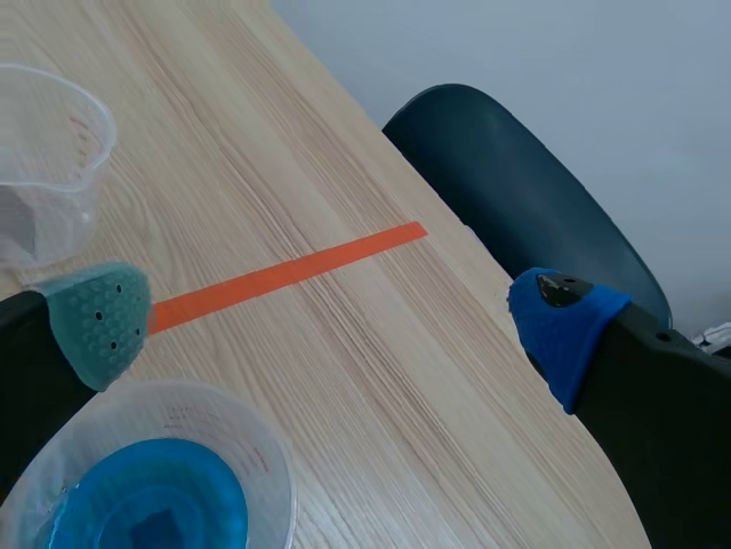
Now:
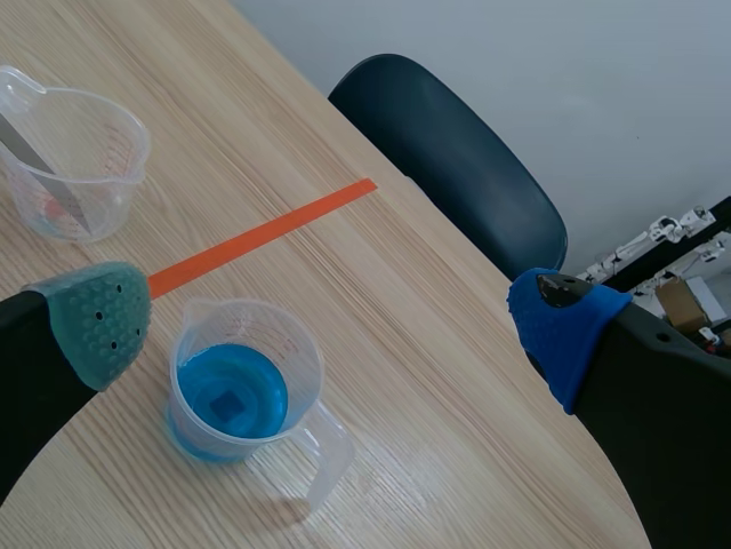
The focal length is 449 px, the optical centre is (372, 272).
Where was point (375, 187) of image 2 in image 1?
[424, 233]
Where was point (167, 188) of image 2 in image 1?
[158, 209]
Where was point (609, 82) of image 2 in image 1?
[707, 142]
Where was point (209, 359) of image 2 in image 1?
[141, 458]
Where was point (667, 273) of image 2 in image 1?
out of view
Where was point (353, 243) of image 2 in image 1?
[388, 300]
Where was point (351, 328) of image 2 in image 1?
[369, 420]
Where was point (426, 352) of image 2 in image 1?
[471, 464]
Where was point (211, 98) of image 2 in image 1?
[241, 115]
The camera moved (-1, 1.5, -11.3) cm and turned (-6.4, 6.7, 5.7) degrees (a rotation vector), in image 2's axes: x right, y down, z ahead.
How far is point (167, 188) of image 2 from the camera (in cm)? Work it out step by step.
In image 1: (158, 209)
Lens distortion: small
Without the rotation = (158, 209) rotated by (6.4, -6.7, -5.7) degrees = (76, 177)
Disparity in x = 76 - 167 = -91 px
Pixels from centre = 76 - 372 = -296 px
Depth = (focal length * move right - pixels from centre * move ahead) / disparity = (449 * (-1) - (-296) * (-11.3)) / (-91) = (-449 - 3344.8) / (-91) = -3793.8 / (-91) = 41.7 cm
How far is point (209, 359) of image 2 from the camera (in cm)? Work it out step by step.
In image 1: (141, 458)
Lens distortion: small
Without the rotation = (141, 458) rotated by (6.4, -6.7, -5.7) degrees = (100, 437)
Disparity in x = 100 - 209 = -109 px
Pixels from centre = 100 - 372 = -272 px
Depth = (focal length * move right - pixels from centre * move ahead) / disparity = (449 * (-1) - (-272) * (-11.3)) / (-109) = (-449 - 3073.6) / (-109) = -3522.6 / (-109) = 32.3 cm
